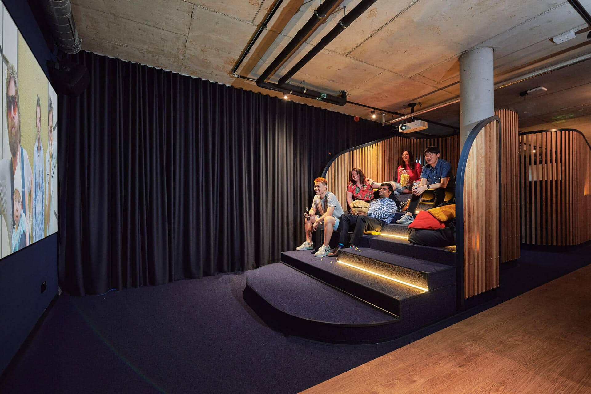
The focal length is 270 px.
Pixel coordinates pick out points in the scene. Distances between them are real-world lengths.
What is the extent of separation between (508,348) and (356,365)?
3.92 feet

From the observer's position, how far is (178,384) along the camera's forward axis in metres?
1.72

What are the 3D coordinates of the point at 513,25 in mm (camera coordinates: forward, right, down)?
(3006, 2408, -1895)

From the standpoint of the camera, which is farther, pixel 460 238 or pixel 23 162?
pixel 460 238

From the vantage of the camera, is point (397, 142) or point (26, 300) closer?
point (26, 300)

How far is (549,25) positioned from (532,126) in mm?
5244

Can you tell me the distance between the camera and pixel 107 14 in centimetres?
275

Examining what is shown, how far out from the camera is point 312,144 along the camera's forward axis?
5371 mm

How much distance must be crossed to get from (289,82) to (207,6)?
1934 millimetres

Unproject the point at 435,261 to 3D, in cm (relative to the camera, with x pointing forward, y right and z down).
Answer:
(290, 149, 69)

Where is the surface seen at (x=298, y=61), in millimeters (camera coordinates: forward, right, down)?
(3723, 44, -1854)

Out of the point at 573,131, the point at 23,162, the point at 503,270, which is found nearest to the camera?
the point at 23,162

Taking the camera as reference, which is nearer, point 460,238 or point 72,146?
point 460,238

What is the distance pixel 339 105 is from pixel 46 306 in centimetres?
502

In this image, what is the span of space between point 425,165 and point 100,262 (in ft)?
15.4

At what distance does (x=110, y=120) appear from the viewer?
351cm

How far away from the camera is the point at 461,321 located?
99.5 inches

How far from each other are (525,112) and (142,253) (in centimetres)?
781

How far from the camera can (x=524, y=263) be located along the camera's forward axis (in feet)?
15.3

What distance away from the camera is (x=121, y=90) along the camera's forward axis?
3547mm

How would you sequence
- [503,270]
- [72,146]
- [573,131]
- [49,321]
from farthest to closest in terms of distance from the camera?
[573,131]
[503,270]
[72,146]
[49,321]

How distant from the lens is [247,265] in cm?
440

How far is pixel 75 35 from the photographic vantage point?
286 cm
